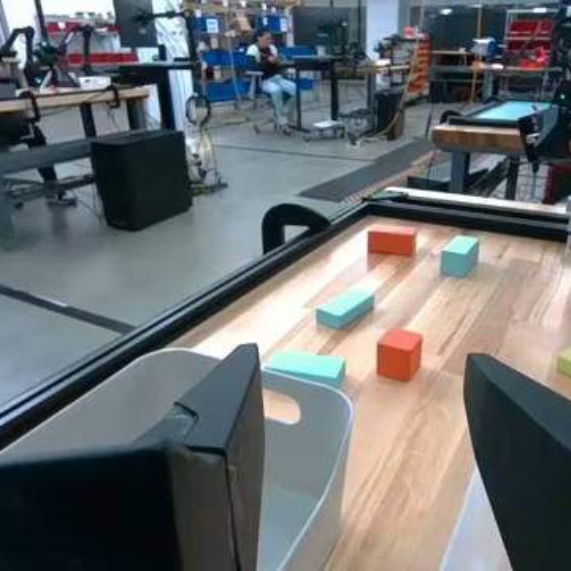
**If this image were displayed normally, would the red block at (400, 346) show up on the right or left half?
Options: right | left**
right

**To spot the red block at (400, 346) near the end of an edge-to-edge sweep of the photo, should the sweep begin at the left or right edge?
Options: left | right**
left

